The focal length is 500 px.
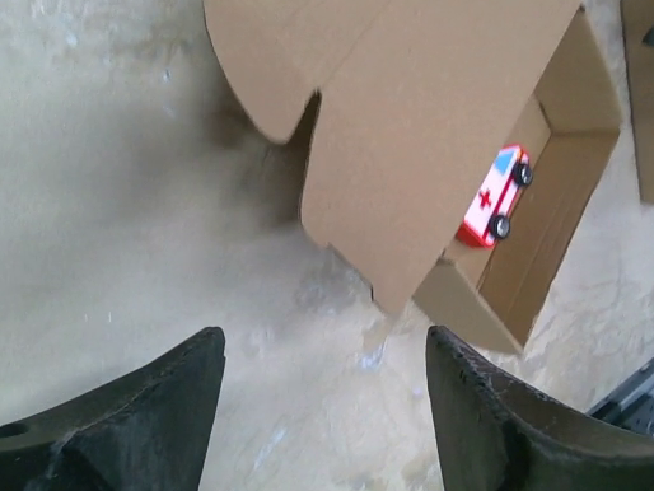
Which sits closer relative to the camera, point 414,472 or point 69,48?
point 69,48

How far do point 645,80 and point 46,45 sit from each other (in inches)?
18.60

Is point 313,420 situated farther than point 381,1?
Yes

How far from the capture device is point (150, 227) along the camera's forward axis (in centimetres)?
18.9

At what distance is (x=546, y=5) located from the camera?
0.244 metres

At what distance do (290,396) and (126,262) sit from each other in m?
0.100

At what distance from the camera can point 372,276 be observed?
7.07 inches

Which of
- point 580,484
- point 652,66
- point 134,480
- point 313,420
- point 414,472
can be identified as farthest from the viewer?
point 652,66

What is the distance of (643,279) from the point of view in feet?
1.681

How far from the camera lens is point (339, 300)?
0.250m

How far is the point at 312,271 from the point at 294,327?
28 mm

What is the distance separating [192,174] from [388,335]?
0.140 m

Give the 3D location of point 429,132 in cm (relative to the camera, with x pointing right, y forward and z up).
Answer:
(4.2, 20.0, 4.6)

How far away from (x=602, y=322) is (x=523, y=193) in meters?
0.210

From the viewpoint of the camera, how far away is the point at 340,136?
17.1 cm

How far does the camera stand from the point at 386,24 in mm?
184

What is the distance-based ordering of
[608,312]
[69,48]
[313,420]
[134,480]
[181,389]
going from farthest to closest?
1. [608,312]
2. [313,420]
3. [69,48]
4. [181,389]
5. [134,480]

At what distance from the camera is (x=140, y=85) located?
0.599ft

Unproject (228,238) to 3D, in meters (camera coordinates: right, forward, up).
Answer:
(-0.041, 0.209, 0.003)

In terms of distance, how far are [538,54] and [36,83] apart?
0.220 meters

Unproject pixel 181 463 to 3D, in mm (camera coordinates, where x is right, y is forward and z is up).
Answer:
(-32, 109, -48)

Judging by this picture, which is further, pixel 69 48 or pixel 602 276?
pixel 602 276

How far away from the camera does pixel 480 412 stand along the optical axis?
89 mm
